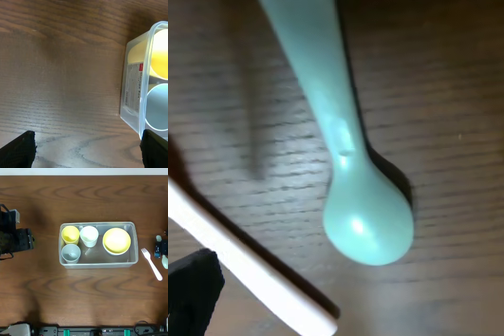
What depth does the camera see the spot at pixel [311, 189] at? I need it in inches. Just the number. 4.6
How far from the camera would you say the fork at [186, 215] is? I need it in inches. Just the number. 4.8
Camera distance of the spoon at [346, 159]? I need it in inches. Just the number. 4.1
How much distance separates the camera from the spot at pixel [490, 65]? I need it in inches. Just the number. 3.4
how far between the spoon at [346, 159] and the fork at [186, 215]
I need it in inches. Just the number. 2.6
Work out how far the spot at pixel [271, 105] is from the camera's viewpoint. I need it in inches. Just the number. 3.9
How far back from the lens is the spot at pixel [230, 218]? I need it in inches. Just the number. 5.0
